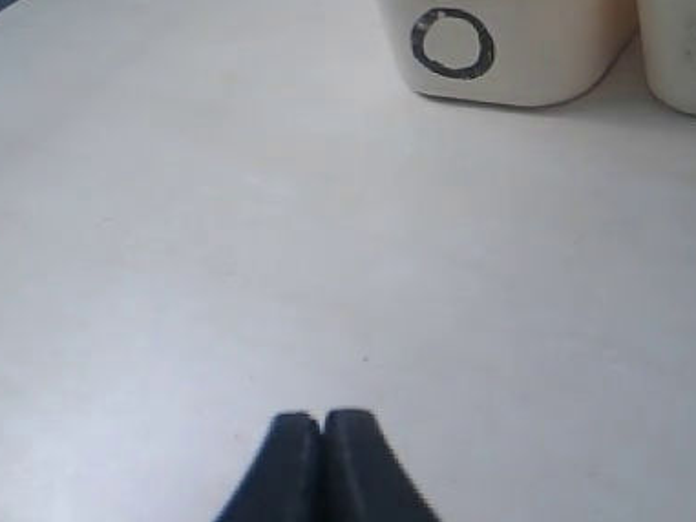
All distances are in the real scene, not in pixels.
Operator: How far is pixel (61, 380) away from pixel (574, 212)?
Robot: Approximately 31.9 cm
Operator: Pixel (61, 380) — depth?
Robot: Approximately 53.6 cm
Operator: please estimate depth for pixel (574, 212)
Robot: Approximately 53.0 cm
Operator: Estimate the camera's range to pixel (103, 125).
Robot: Approximately 75.8 cm
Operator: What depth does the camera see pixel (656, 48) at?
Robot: Approximately 54.9 cm
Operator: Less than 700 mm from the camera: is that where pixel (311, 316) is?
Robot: Yes
